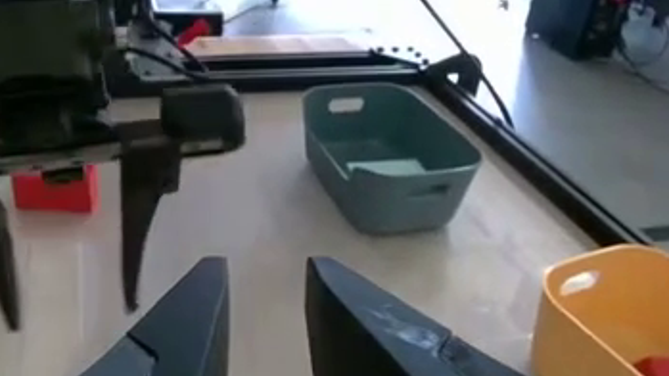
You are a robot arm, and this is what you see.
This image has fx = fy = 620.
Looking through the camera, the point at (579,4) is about 129.7 in away.
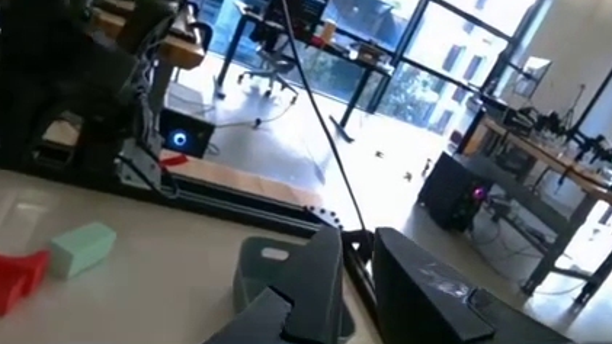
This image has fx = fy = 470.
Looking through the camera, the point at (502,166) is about 145.7 in away.
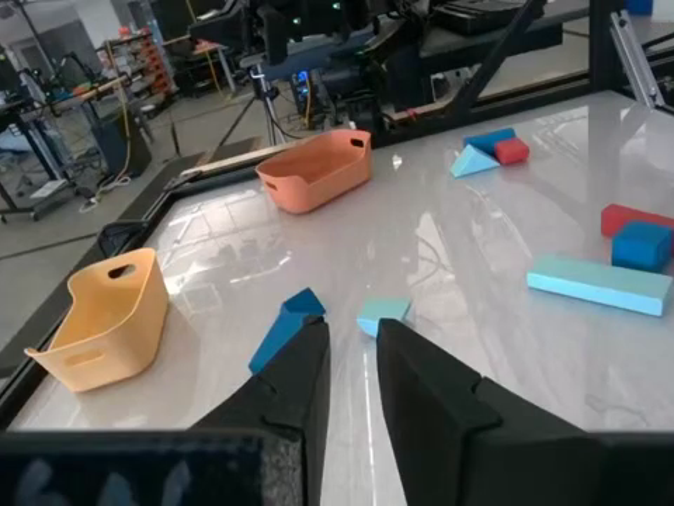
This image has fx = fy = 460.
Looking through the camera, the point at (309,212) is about 22.0 in away.
